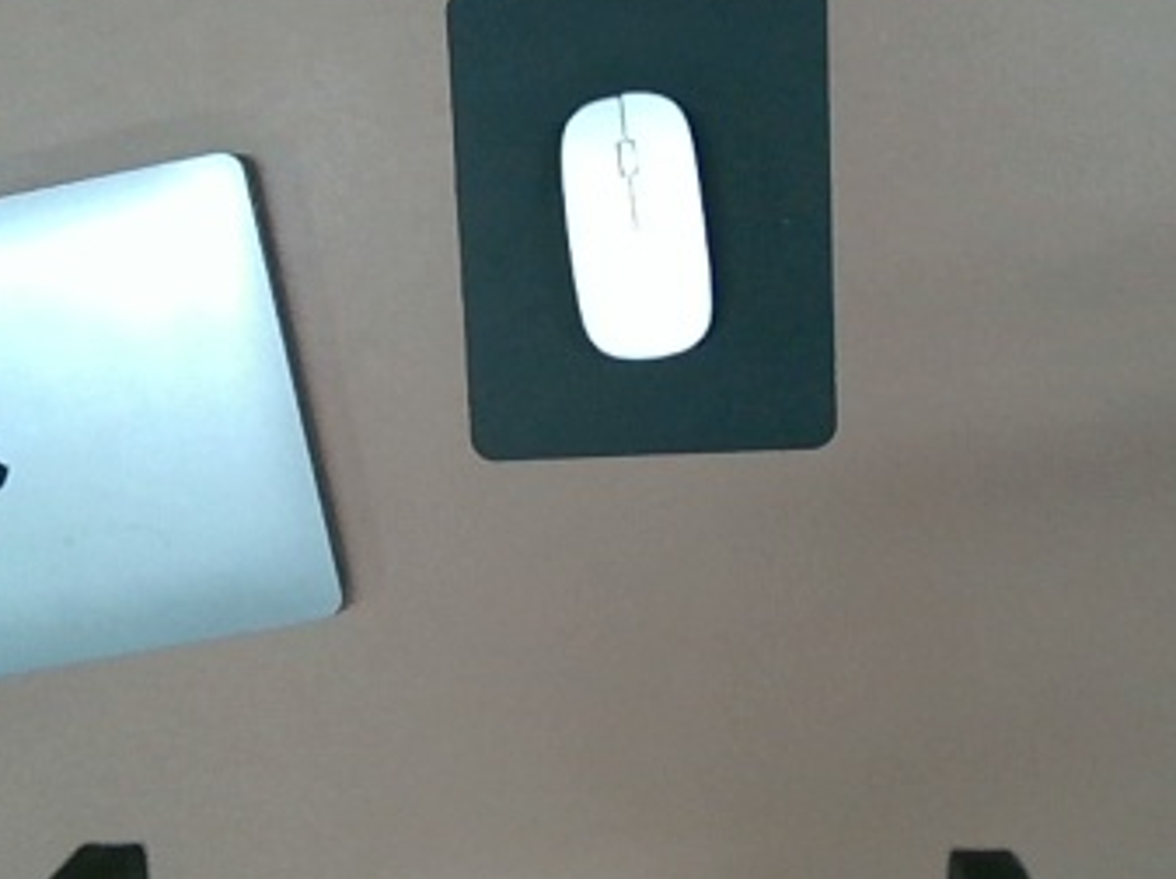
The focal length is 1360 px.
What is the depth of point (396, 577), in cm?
62.3
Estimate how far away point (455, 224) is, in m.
0.599
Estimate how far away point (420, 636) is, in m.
0.627
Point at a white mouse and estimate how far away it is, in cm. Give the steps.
Position in the image: (640, 263)
Opposite edges: (619, 96), (651, 356)
Span in pixels = √((651 − 619)² + (356 − 96)²) = 262 px
True span ≈ 11.1 cm
Distance = focal length × true span / span in pixels = 1360 × 11.1 / 262 = 57.6 cm
